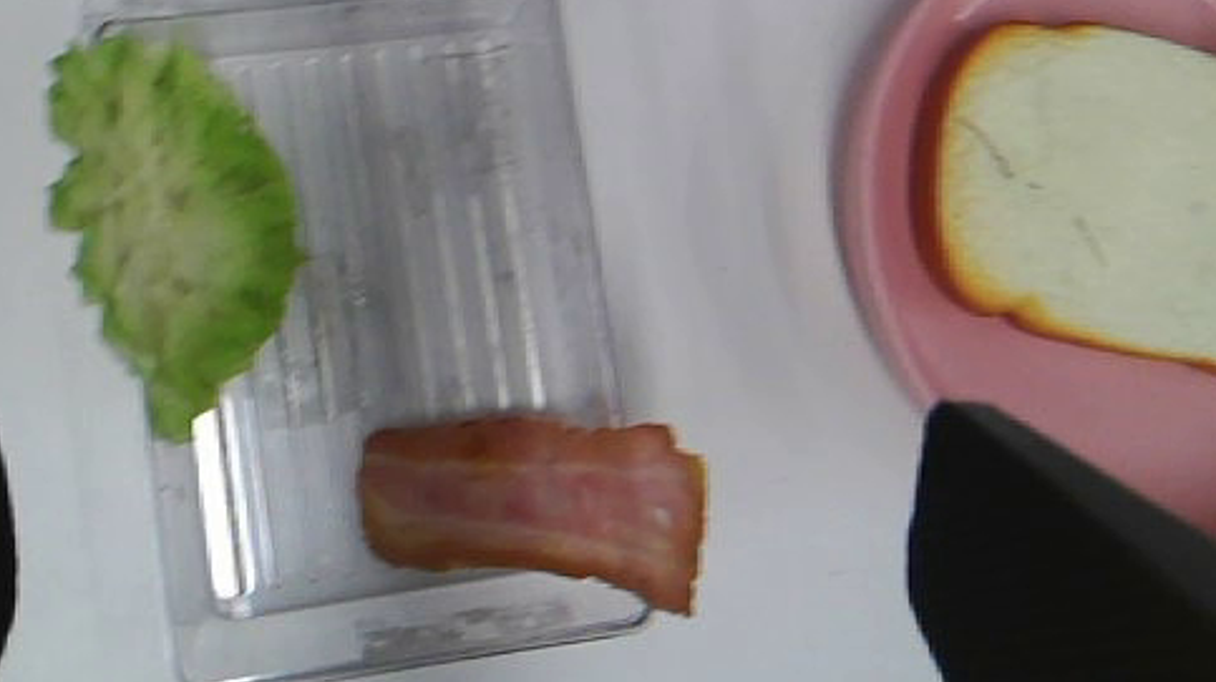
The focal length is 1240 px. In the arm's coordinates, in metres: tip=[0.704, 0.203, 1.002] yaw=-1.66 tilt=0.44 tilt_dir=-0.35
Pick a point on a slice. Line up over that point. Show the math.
Slice: pixel (1101, 207)
Spot straight below the gripper: (336, 324)
Gap right in the image ≈ 0.236 m
Gap up in the image ≈ 0.041 m
Image right, in the arm's axes = (cos(yaw), sin(yaw)) = (cos(-1.66), sin(-1.66)) = (-0.089, -0.996)
Image up, in the arm's axes = (-sin(yaw), cos(yaw)) = (0.996, -0.089)
Move = gap right × image right + gap up × image up = 0.236 × (-0.089, -0.996) + 0.041 × (0.996, -0.089) = (0.020, -0.239) m
Goal = tip + move = (0.704, 0.203) + (0.020, -0.239) = (0.724, -0.036) m
Distance to move = √(0.020² + (-0.239)²) = 0.240 m
Lined up before moving (within 0.02 m)? 0.240 ≥ 0.02, so no
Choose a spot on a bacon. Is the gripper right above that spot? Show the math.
Bacon: pixel (529, 491)
Spot straight below the gripper: (336, 324)
Gap right in the image ≈ 0.060 m
Gap up in the image ≈ -0.050 m
Image right, in the arm's axes = (cos(yaw), sin(yaw)) = (cos(-1.66), sin(-1.66)) = (-0.089, -0.996)
Image up, in the arm's axes = (-sin(yaw), cos(yaw)) = (0.996, -0.089)
Move = gap right × image right + gap up × image up = 0.060 × (-0.089, -0.996) + (-0.050) × (0.996, -0.089) = (-0.055, -0.055) m
Goal = tip + move = (0.704, 0.203) + (-0.055, -0.055) = (0.649, 0.148) m
Distance to move = √((-0.055)² + (-0.055)²) = 0.078 m
Lined up (within 0.02 m)? 0.078 ≥ 0.02, so no
